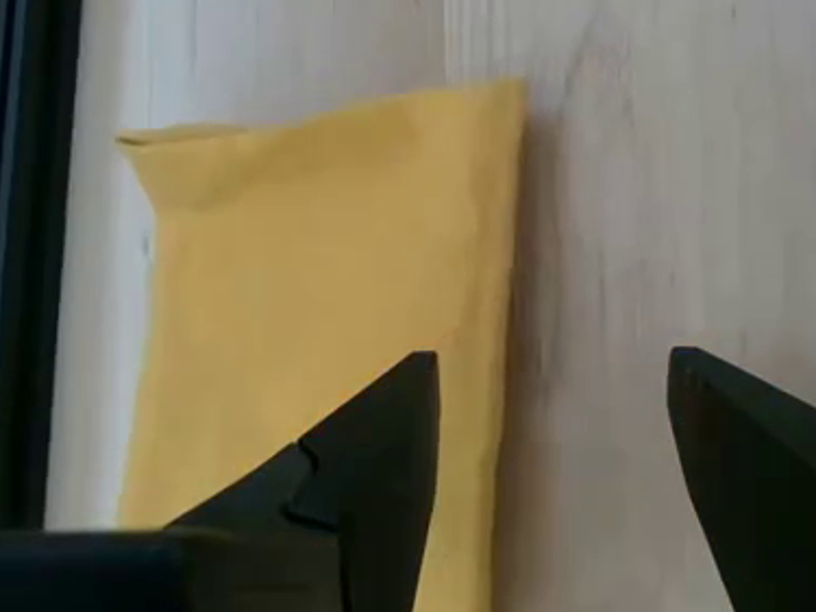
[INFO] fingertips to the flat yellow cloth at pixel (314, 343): 6.9 centimeters.
